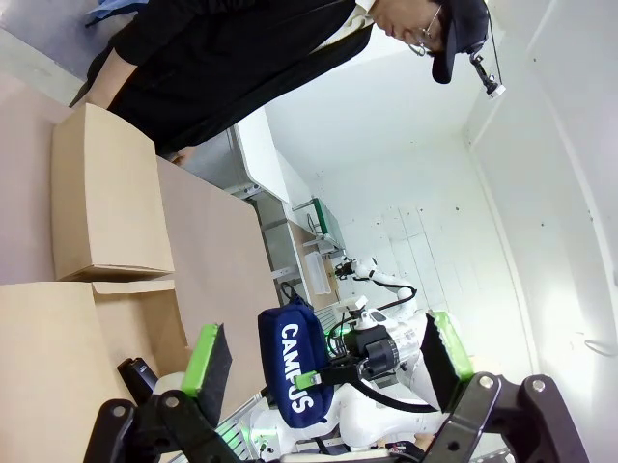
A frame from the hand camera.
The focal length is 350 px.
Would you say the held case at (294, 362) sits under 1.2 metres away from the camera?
Yes.
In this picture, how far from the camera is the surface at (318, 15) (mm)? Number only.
607
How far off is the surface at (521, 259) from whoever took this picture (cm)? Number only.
292.8
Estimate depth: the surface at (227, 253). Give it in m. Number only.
0.962
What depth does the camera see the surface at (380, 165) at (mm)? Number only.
3479
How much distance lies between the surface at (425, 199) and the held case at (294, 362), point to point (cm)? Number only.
310.3
